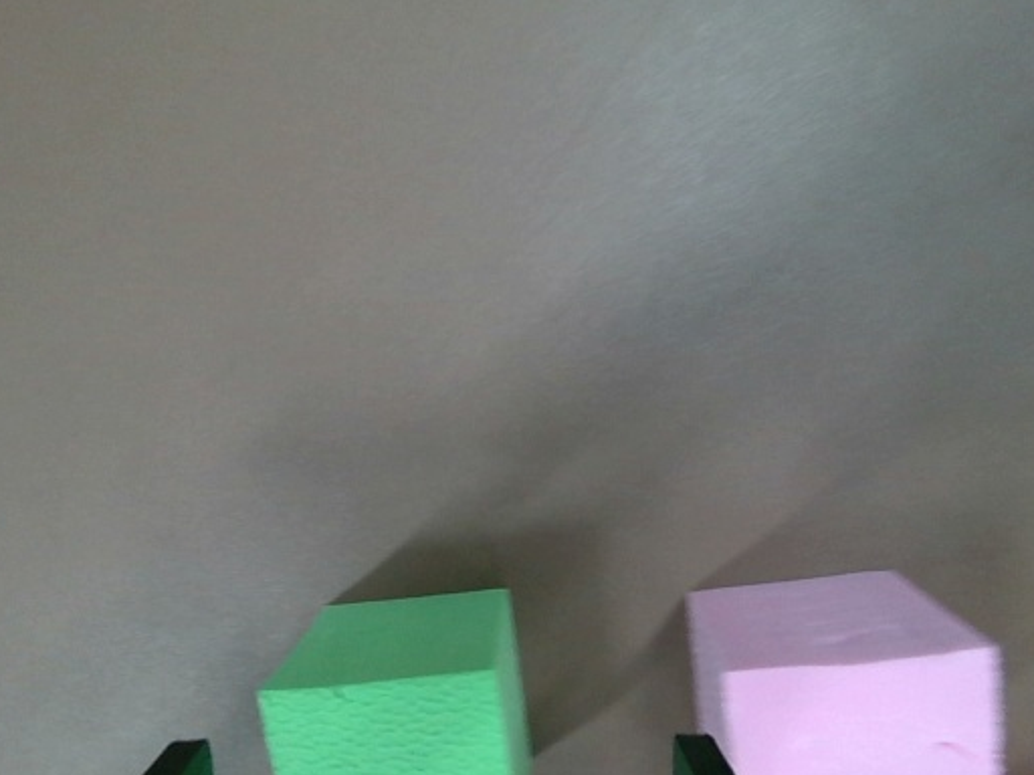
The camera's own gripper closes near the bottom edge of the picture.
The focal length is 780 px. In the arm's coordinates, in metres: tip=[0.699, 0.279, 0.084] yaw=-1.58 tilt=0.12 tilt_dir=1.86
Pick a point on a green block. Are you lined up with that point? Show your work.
Green block: at (394, 717)
Going straight down, the gripper lands at: (463, 694)
Gap right in the image ≈ -0.017 m
Gap up in the image ≈ -0.007 m
Image right, in the arm's axes = (cos(yaw), sin(yaw)) = (cos(-1.58), sin(-1.58)) = (-0.009, -1.000)
Image up, in the arm's axes = (-sin(yaw), cos(yaw)) = (1.000, -0.009)
Move = gap right × image right + gap up × image up = -0.017 × (-0.009, -1.000) + (-0.007) × (1.000, -0.009) = (-0.007, 0.017) m
Target = tip + move = (0.699, 0.279) + (-0.007, 0.017) = (0.692, 0.296) m
Distance to move = √((-0.007)² + 0.017²) = 0.018 m
Lined up (within 0.02 m)? 0.018 < 0.02, so yes
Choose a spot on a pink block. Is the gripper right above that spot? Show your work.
Pink block: at (847, 695)
Going straight down, the gripper lands at: (463, 694)
Gap right in the image ≈ 0.092 m
Gap up in the image ≈ 0.000 m
Image right, in the arm's axes = (cos(yaw), sin(yaw)) = (cos(-1.58), sin(-1.58)) = (-0.009, -1.000)
Image up, in the arm's axes = (-sin(yaw), cos(yaw)) = (1.000, -0.009)
Move = gap right × image right + gap up × image up = 0.092 × (-0.009, -1.000) + 0.000 × (1.000, -0.009) = (-0.001, -0.092) m
Target = tip + move = (0.699, 0.279) + (-0.001, -0.092) = (0.698, 0.187) m
Distance to move = √((-0.001)² + (-0.092)²) = 0.092 m
Lined up (within 0.02 m)? 0.092 ≥ 0.02, so no
